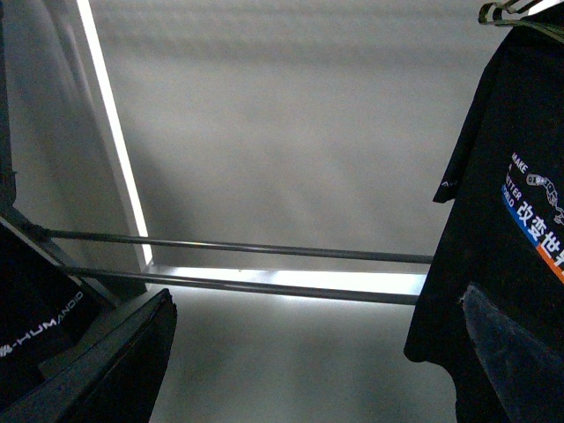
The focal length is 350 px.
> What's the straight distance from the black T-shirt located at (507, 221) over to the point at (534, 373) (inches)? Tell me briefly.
Straight line: 24.2 inches.
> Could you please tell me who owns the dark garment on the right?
I can't tell from the photo
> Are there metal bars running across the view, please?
Yes, there are
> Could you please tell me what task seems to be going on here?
Handling black clothing
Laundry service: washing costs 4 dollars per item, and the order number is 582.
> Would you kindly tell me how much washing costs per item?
4 dollars
